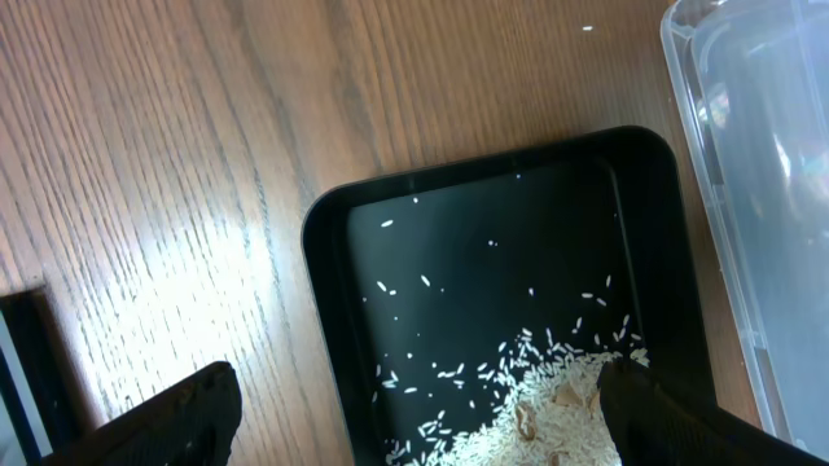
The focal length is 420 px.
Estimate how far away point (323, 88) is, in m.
0.23
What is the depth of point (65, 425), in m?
0.22
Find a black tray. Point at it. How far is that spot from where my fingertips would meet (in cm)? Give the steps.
Where the fingertips would meet: pixel (413, 382), depth ≈ 9.5 cm
Black tray: pixel (574, 201), depth ≈ 24.5 cm
Ahead = object depth - fingertip depth = 24.5 - 9.5 = 15.0 cm
Right of the fingertips ≈ 9.2 cm
Down from the fingertips ≈ -5.3 cm
Distance = √(ahead² + right² + down²) = √(15.0² + 9.2² + (-5.3)²) = 18.4 cm
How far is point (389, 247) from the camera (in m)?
0.24
